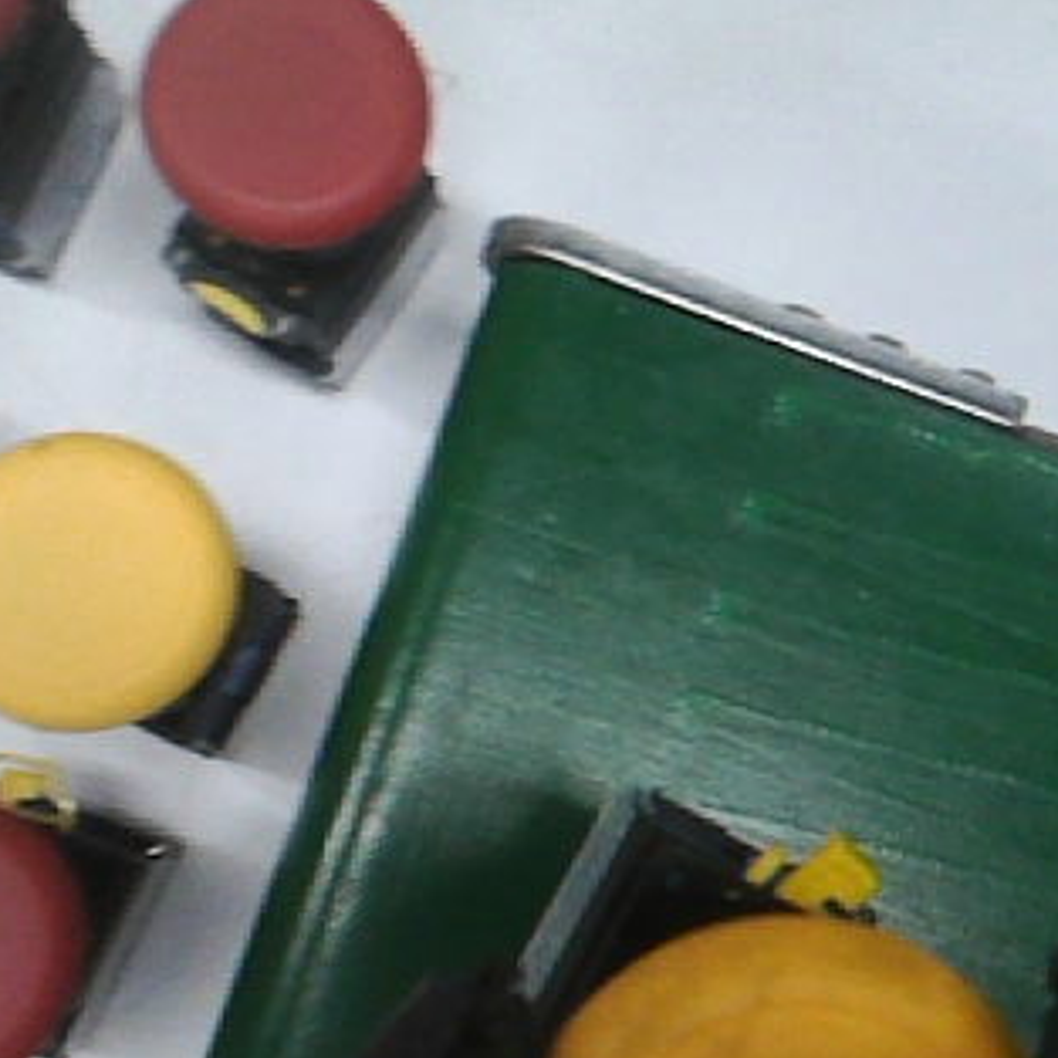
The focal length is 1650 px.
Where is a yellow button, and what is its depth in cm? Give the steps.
Pixel: (79, 576)
Opposite edges: (79, 434), (79, 728)
Span in pixels = 728 − 434 = 294 px
Physical span ≈ 3.8 cm
Depth = focal length × physical span / span in pixels = 1650 × 3.8 / 294 = 21.3 cm
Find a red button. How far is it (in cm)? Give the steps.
Pixel: (282, 82)
Opposite edges: (143, 108), (427, 108)
Span in pixels = 427 − 143 = 284 px
Physical span ≈ 3.7 cm
Depth = focal length × physical span / span in pixels = 1650 × 3.7 / 284 = 21.5 cm
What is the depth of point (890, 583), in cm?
24.0
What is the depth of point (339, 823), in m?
0.223
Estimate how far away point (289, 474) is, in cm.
29.1
